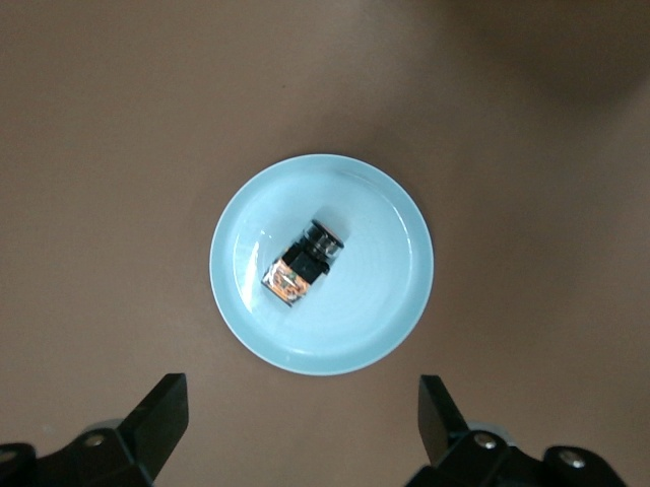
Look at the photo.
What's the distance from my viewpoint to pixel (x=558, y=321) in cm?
36.1 cm

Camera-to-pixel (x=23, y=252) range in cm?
33.3 cm

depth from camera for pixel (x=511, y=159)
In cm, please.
34.1 cm

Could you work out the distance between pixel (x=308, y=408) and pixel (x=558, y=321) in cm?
24.4 cm

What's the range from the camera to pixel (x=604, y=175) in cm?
34.7 cm

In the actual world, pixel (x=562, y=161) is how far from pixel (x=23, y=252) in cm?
47.2 cm

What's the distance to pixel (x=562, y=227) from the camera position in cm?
35.1 cm

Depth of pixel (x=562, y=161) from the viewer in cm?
34.4 cm

